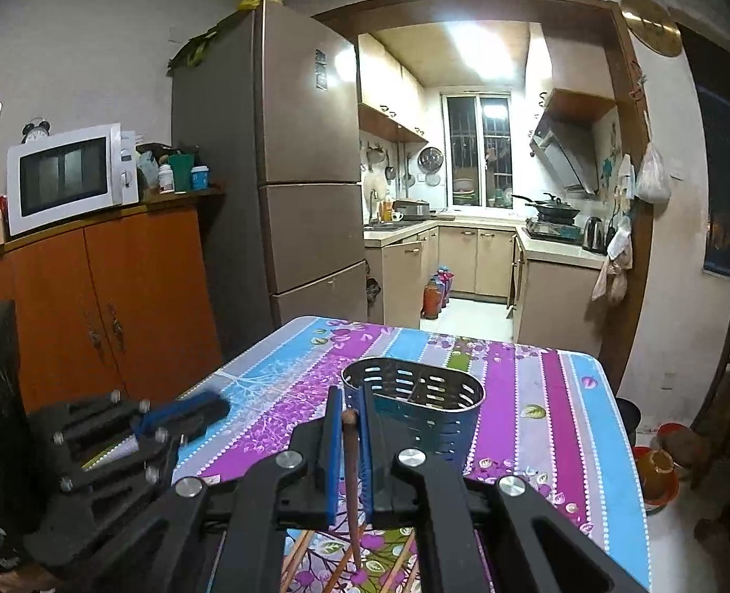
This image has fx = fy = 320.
(1) How far back from the lens is the perforated metal utensil holder near <415, 408>? Use centimetres. Roughly is fine. Write numbers in words.
Solution: twenty-eight centimetres
(2) How far back from the lens is the orange cabinet near <113, 309>? Use centimetres. Roughly is fine. Write numbers in words.
Solution: sixty-nine centimetres
(3) How far back from the lens is point <399, 489>? Use centimetres. Roughly is fine. Write numbers in words.
Solution: seven centimetres
(4) How far back from the lens is the flowered tablecloth near <548, 419>? Use centimetres. Roughly is fine. Write numbers in words.
Solution: forty-two centimetres
